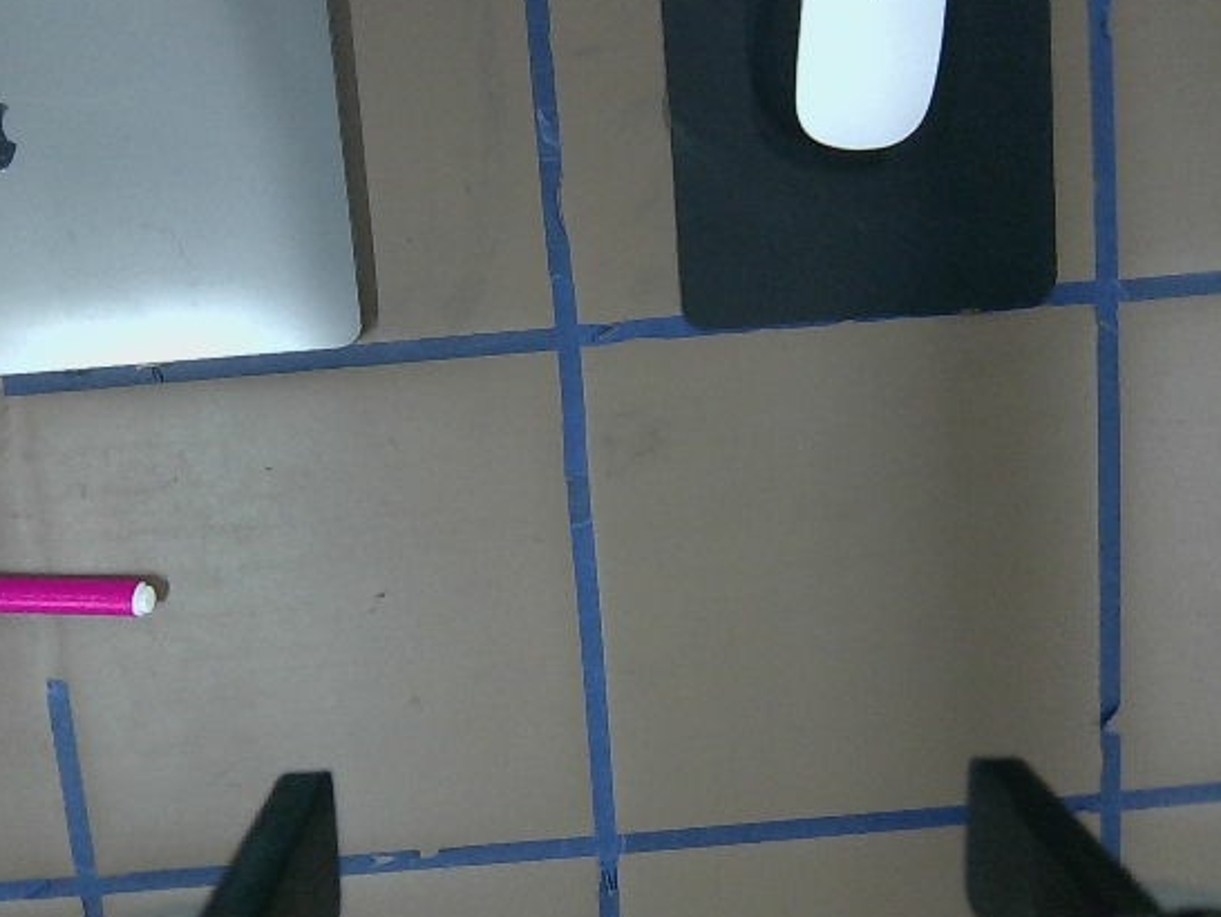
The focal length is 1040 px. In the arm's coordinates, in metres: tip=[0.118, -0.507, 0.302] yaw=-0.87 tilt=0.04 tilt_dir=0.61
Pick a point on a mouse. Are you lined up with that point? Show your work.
Mouse: at (875, 7)
Where the gripper would land: (595, 496)
Gap right in the image ≈ 0.119 m
Gap up in the image ≈ 0.201 m
Image right, in the arm's axes = (cos(yaw), sin(yaw)) = (cos(-0.87), sin(-0.87)) = (0.645, -0.764)
Image up, in the arm's axes = (-sin(yaw), cos(yaw)) = (0.764, 0.645)
Move = gap right · image right + gap up · image up = 0.119 · (0.645, -0.764) + 0.201 · (0.764, 0.645) = (0.230, 0.039) m
Target = tip + move = (0.118, -0.507) + (0.230, 0.039) = (0.348, -0.468) m
Length of the move = √(0.230² + 0.039²) = 0.233 m
Lined up (within 0.02 m)? 0.233 ≥ 0.02, so no
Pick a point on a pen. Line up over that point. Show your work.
Pen: at (3, 598)
Where the gripper would land: (595, 496)
Gap right in the image ≈ -0.264 m
Gap up in the image ≈ -0.037 m
Image right, in the arm's axes = (cos(yaw), sin(yaw)) = (cos(-0.87), sin(-0.87)) = (0.645, -0.764)
Image up, in the arm's axes = (-sin(yaw), cos(yaw)) = (0.764, 0.645)
Move = gap right · image right + gap up · image up = -0.264 · (0.645, -0.764) + (-0.037) · (0.764, 0.645) = (-0.199, 0.178) m
Target = tip + move = (0.118, -0.507) + (-0.199, 0.178) = (-0.081, -0.329) m
Length of the move = √((-0.199)² + 0.178²) = 0.267 m
Lined up to begin with (within 0.02 m)? 0.267 ≥ 0.02, so no
